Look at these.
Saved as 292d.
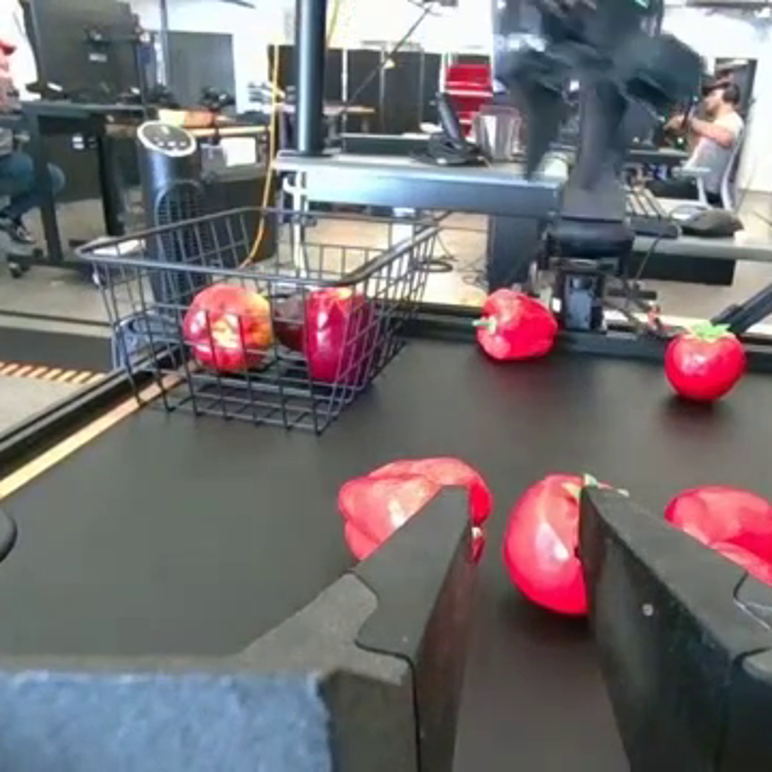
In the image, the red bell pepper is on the right.
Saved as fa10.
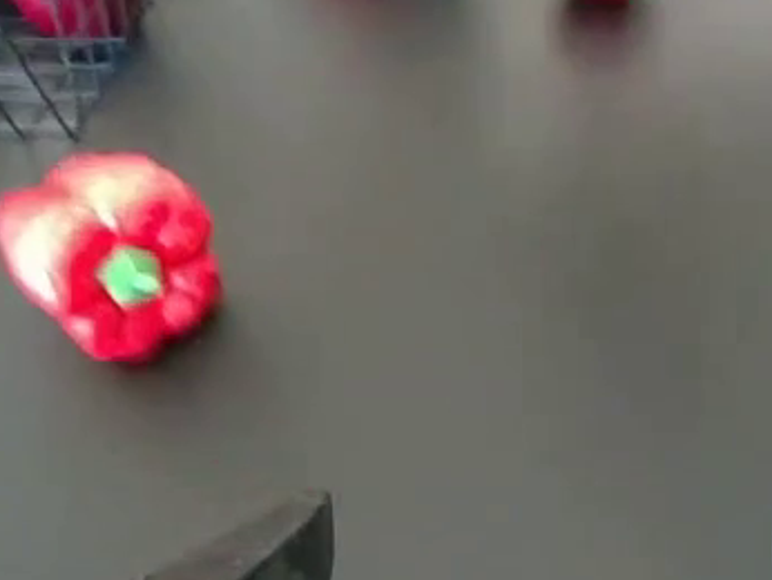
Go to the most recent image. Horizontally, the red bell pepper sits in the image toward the left.
